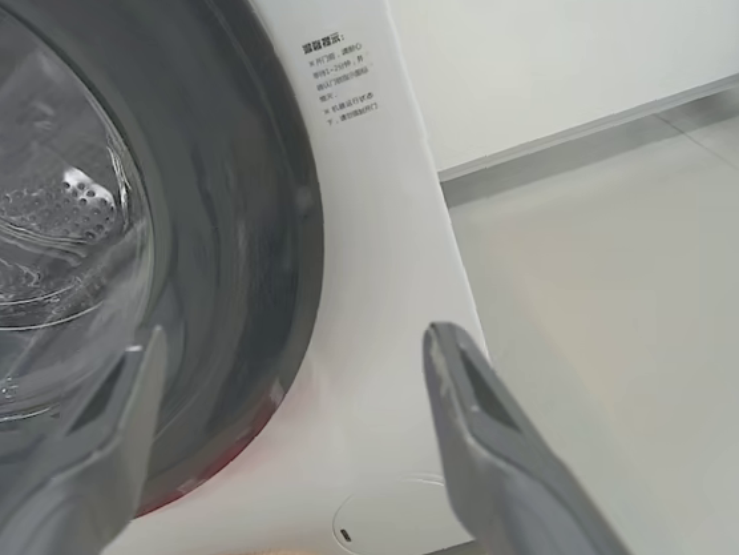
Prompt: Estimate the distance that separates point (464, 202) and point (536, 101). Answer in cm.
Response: Straight line: 20.8 cm.

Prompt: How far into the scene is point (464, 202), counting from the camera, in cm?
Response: It's roughly 118.8 cm from the lens.

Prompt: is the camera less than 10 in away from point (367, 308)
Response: No.

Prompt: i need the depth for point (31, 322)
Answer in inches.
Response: Roughly 17.7 in from the viewpoint.

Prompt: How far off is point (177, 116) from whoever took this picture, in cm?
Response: Depth: 35.5 cm.

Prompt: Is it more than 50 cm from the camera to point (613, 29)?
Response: Yes.

